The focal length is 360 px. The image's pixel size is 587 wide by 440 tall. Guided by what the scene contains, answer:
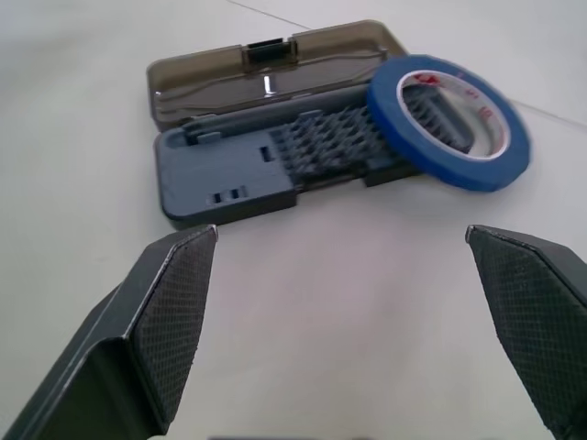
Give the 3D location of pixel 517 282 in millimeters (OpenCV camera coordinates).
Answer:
(49, 14, 78)

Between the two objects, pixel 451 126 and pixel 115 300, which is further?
pixel 451 126

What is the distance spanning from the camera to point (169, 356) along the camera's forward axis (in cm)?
6.8

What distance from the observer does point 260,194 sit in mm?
208

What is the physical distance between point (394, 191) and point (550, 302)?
156 millimetres

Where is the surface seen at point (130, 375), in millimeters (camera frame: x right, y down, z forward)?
(-26, 25, 59)

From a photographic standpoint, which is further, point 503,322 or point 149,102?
point 149,102

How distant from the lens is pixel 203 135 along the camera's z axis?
23.6 cm

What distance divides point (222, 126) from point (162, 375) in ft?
0.644

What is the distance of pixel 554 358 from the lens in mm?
66

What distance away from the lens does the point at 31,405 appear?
51 mm

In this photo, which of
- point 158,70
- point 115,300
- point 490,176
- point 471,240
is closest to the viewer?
point 115,300

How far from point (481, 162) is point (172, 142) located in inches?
7.52

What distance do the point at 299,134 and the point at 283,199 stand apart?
0.179 ft

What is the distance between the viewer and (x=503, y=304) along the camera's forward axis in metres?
0.083

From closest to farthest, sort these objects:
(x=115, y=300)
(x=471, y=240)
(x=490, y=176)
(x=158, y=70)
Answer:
(x=115, y=300), (x=471, y=240), (x=490, y=176), (x=158, y=70)

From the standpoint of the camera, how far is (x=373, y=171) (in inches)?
8.51

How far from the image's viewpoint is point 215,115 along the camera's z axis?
248 mm

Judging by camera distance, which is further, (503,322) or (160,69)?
(160,69)

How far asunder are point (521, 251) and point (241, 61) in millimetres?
278

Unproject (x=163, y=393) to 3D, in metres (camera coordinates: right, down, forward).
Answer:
(-0.023, 0.031, 0.065)

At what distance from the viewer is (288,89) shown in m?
0.277

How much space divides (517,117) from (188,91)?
0.236 metres
